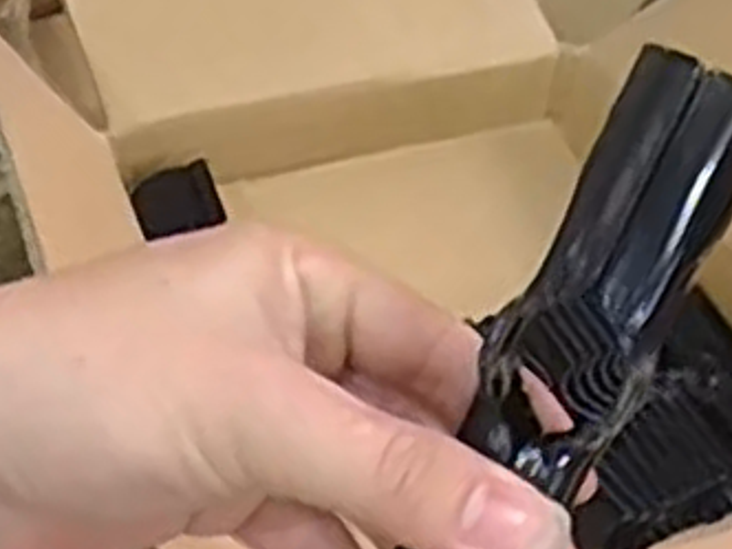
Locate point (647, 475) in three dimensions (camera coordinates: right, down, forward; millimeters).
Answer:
(124, 89, 620)

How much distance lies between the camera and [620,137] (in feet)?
0.898

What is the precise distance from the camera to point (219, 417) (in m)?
0.256

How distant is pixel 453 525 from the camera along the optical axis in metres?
0.260

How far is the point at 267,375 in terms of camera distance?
0.848ft

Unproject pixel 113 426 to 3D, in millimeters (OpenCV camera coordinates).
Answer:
(-48, 29, 255)

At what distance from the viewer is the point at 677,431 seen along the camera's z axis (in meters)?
0.650

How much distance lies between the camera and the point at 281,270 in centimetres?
28.9

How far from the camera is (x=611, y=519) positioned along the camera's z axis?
23.70 inches

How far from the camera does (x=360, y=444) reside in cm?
25.8

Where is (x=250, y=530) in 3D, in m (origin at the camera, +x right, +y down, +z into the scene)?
(-0.027, 0.059, 0.314)

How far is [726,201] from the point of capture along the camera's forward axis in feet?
0.898
